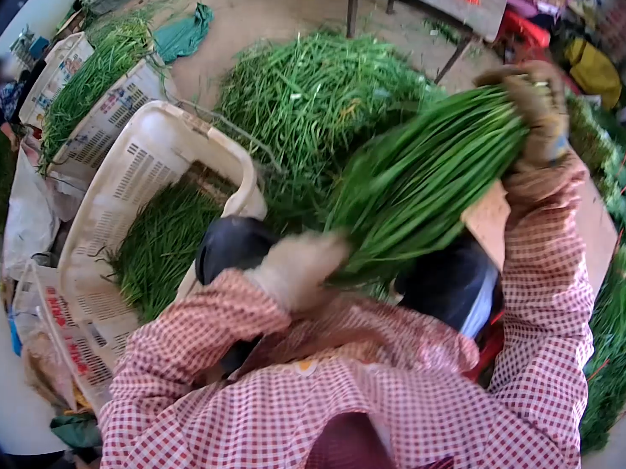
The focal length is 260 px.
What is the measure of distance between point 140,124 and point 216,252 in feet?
1.823

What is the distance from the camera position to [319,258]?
1.041 feet

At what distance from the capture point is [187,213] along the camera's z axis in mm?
849

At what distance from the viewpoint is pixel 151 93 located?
0.761 metres

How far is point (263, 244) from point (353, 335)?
198 mm

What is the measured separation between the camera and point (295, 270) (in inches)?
12.20

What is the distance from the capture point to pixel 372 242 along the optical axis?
0.302 meters

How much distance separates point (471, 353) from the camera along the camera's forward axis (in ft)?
1.081

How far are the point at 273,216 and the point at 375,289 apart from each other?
400 millimetres

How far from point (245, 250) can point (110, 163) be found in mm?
598

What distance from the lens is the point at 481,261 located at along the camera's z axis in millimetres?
369

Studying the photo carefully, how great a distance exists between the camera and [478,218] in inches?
16.36

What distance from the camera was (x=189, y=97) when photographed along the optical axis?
949 millimetres

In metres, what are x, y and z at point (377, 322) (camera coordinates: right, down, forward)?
(0.107, 0.149, 0.410)

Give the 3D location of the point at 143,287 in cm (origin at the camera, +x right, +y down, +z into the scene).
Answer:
(-58.9, 18.5, 74.6)

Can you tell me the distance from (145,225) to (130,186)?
15.4cm

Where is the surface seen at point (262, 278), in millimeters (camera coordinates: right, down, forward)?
(-62, 54, 313)

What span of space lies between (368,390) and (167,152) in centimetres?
90.8
